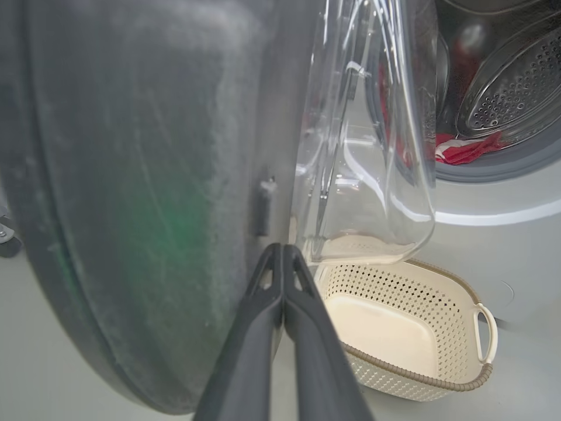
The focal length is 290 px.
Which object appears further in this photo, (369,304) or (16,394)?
(369,304)

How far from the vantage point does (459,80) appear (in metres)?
0.62

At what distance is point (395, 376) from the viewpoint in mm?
378

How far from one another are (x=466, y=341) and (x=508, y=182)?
252 mm

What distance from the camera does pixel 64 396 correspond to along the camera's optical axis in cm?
40.2

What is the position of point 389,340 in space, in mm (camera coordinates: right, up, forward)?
(212, -250, 531)

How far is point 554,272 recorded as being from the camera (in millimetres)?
454

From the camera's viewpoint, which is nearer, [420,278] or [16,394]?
[16,394]

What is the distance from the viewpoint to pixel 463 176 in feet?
1.48

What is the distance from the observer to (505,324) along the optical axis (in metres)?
0.60

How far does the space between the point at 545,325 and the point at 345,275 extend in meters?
0.49

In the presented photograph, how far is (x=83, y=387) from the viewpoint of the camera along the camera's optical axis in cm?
41.5

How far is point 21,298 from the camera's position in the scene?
489 millimetres

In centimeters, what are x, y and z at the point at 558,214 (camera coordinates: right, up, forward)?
(41.7, -0.5, 39.9)

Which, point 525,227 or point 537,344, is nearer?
point 525,227

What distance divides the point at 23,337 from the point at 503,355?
886mm

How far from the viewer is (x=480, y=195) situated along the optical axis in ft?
1.48

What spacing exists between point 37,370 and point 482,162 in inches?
29.80

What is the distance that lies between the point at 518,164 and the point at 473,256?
0.621 ft

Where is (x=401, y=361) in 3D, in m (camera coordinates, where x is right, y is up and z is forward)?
(0.220, -0.274, 0.494)

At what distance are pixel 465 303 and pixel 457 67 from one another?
510mm
